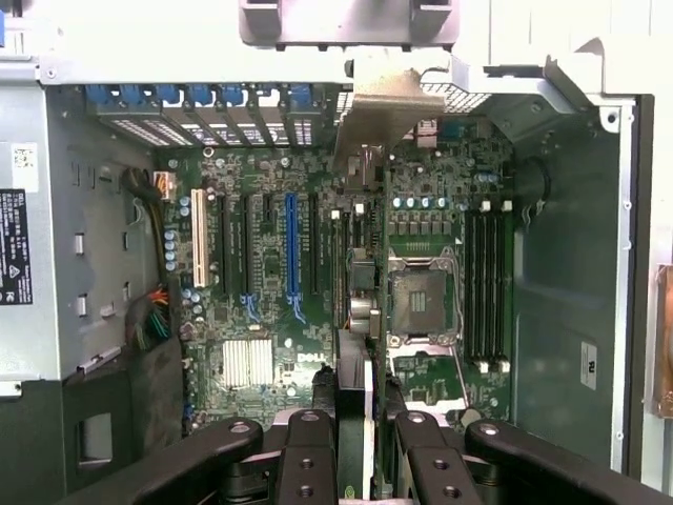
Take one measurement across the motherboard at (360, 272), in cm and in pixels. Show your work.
Real size: about 30.7 cm
Opposite edges: (178, 280), (510, 267)
Apparent size = sqrt((510 - 178)^2 + (280 - 267)^2) = 332 px
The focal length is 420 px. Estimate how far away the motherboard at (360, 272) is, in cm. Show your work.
Distance from the camera = focal length * real size / apparent size = 420 * 30.7 / 332 = 38.8 cm
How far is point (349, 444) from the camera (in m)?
0.125
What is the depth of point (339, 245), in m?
0.377
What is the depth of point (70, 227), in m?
0.245
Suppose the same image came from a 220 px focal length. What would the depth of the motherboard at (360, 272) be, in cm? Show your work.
Distance from the camera = focal length * real size / apparent size = 220 * 30.7 / 332 = 20.3 cm
